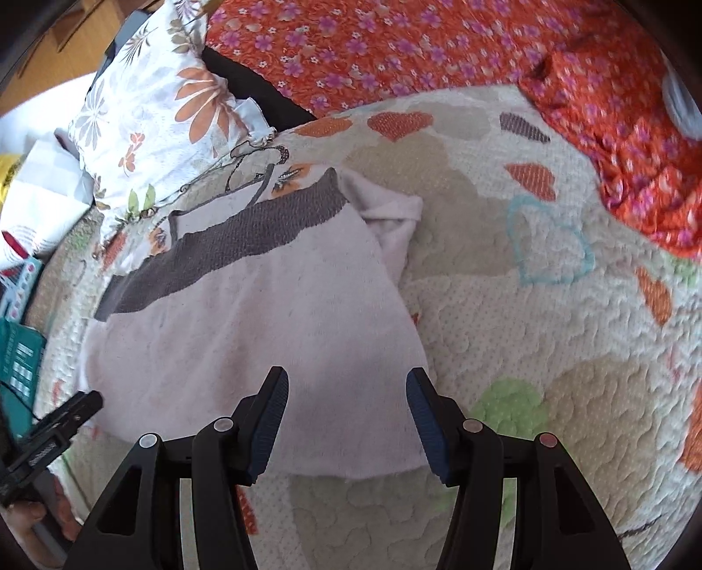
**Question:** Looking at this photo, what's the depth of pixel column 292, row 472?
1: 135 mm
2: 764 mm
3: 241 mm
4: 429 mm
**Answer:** 1

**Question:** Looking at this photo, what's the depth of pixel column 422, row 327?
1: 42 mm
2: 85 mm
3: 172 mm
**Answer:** 3

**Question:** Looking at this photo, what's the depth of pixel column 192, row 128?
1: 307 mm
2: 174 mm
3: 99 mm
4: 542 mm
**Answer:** 1

